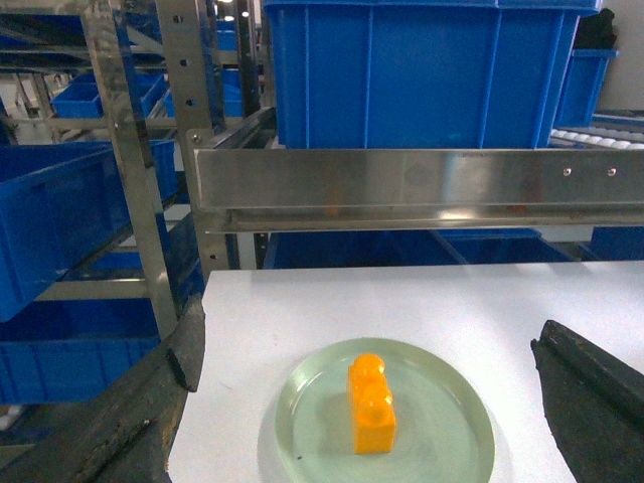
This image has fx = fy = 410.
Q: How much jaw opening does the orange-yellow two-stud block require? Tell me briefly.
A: The true width of the orange-yellow two-stud block is 3.4 centimetres.
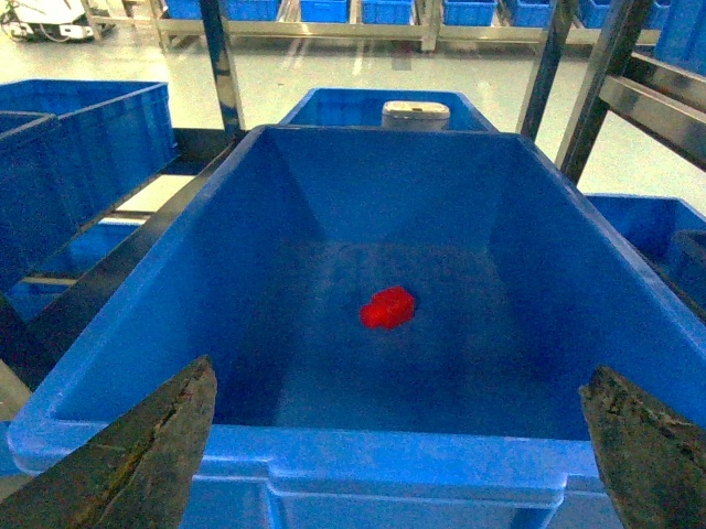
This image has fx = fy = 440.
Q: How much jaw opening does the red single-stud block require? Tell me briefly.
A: The true width of the red single-stud block is 4.4 centimetres.
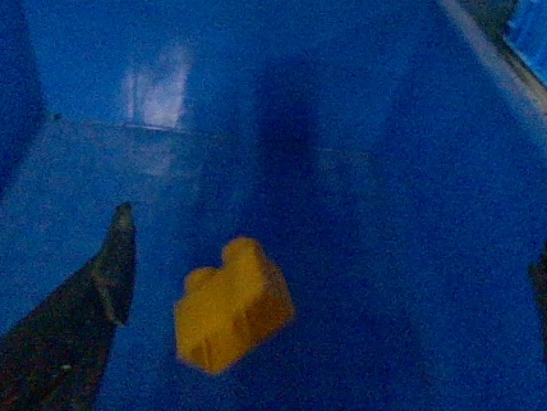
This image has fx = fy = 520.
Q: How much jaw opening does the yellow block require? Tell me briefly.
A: The true width of the yellow block is 6.8 centimetres.
